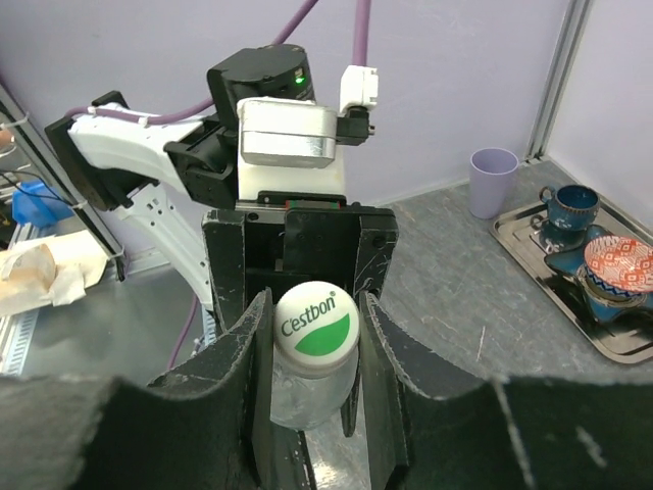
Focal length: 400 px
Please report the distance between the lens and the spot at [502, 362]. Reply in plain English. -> I'd say 24.5 in.
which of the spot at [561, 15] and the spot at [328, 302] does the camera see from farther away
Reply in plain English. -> The spot at [561, 15].
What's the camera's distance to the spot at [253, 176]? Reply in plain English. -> 8.5 in, roughly.
